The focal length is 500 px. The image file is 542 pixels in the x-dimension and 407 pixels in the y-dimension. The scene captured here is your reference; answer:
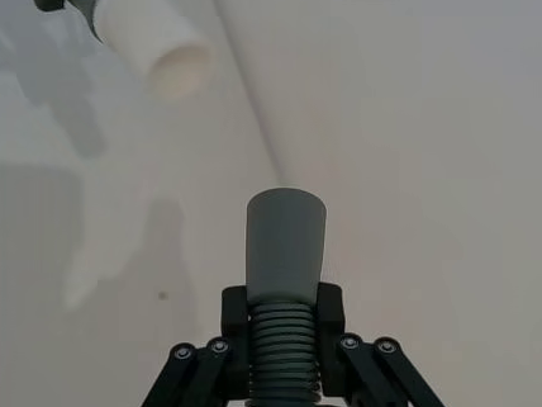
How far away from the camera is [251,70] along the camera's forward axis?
1.441ft

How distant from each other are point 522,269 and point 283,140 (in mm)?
212

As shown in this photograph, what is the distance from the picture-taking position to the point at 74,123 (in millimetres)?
311

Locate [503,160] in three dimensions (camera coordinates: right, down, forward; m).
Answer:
(0.156, -0.029, 0.338)

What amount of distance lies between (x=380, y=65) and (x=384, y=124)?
0.046 metres

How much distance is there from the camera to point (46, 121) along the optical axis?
300 millimetres

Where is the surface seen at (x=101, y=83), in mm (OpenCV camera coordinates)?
(-113, -80, 336)

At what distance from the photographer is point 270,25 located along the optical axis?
429 millimetres

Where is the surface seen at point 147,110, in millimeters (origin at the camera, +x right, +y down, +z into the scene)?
(-87, -64, 352)

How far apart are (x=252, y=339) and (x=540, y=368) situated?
25.9cm

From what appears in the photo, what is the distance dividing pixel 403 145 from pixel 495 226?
0.296ft

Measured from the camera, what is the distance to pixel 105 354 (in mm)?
268

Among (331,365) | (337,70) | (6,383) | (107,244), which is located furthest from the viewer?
(337,70)

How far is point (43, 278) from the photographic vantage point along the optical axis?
263mm

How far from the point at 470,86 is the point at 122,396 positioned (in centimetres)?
30.2

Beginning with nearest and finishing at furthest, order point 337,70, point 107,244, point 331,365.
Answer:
point 331,365, point 107,244, point 337,70

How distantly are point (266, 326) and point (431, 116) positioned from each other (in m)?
0.264

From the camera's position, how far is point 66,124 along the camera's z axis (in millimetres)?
308

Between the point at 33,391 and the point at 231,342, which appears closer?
the point at 231,342

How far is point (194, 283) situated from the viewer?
1.072 feet

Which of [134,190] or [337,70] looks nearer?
[134,190]

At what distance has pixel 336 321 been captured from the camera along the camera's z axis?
15.9 centimetres

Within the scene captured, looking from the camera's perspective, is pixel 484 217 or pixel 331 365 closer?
pixel 331 365
